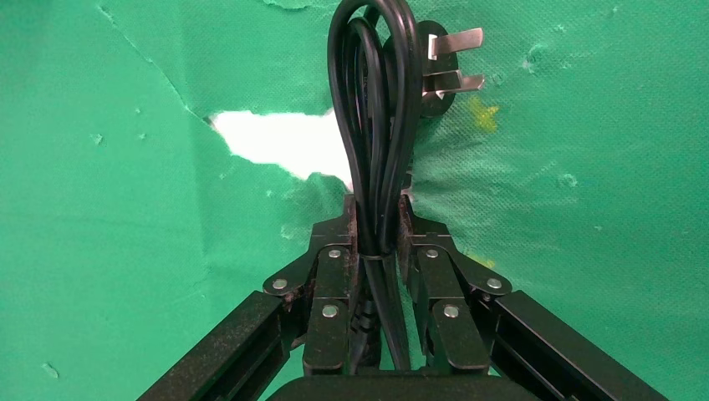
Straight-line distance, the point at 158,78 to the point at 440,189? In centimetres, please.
approx. 16.2cm
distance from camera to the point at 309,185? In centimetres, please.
approx. 18.9cm
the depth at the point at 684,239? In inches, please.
approx. 6.2in
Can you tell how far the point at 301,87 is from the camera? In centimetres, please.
approx. 17.8cm
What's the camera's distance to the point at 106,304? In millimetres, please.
approx. 247mm
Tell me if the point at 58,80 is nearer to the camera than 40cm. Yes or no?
yes
